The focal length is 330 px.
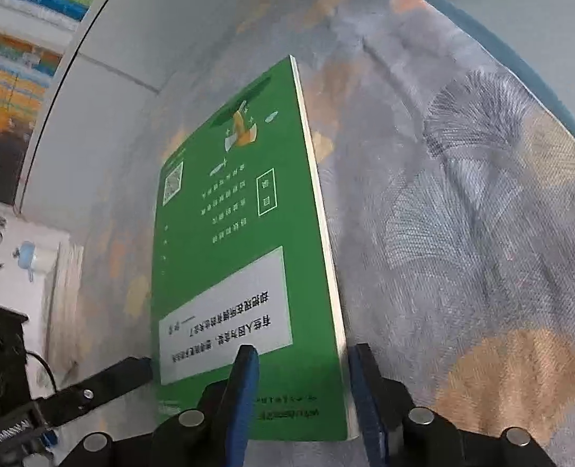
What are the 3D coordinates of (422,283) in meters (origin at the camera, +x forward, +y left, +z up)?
(0.106, -0.047, -0.017)

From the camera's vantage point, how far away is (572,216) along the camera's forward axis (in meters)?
0.076

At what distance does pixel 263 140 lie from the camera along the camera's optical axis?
18.8 cm

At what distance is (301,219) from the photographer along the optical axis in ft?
0.485

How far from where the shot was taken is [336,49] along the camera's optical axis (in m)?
0.179

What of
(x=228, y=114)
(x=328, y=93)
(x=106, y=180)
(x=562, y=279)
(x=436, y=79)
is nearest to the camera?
(x=562, y=279)

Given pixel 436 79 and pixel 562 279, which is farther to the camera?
pixel 436 79

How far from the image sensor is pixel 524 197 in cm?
8.9

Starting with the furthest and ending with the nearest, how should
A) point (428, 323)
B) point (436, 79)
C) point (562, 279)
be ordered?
point (436, 79) → point (428, 323) → point (562, 279)

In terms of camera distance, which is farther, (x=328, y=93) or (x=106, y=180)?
(x=106, y=180)

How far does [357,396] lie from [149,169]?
33.7 centimetres

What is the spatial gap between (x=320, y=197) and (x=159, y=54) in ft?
1.463

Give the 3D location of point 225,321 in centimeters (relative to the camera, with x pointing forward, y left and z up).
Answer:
(16.2, 3.2, -4.5)

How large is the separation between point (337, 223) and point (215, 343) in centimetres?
9.0

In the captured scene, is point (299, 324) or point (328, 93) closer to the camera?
point (299, 324)

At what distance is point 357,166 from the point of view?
141 millimetres

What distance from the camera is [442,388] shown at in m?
0.088

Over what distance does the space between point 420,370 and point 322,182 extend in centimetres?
9.3

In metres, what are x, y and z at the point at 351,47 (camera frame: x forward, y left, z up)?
(0.169, -0.036, 0.112)

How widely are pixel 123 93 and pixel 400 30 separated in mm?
486

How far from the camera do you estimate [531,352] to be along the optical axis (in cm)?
7.3

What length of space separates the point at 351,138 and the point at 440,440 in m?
0.129

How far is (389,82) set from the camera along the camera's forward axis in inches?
5.64
